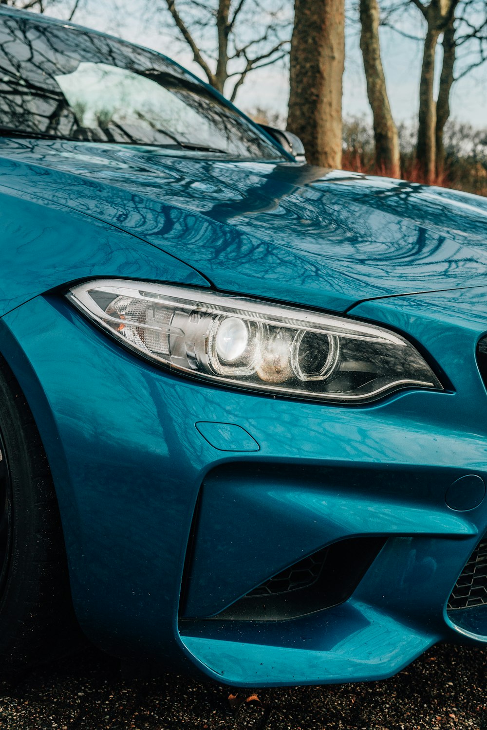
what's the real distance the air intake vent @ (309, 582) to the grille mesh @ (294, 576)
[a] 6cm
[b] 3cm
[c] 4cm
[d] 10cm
[b] 3cm
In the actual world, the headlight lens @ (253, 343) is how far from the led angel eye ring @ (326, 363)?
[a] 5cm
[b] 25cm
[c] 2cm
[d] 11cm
[d] 11cm
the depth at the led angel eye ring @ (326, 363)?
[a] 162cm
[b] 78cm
[a] 162cm
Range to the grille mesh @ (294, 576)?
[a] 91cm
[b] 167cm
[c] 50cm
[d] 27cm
[b] 167cm
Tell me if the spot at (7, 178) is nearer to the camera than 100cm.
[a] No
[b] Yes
[a] No
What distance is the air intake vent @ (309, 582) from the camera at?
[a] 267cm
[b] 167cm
[b] 167cm
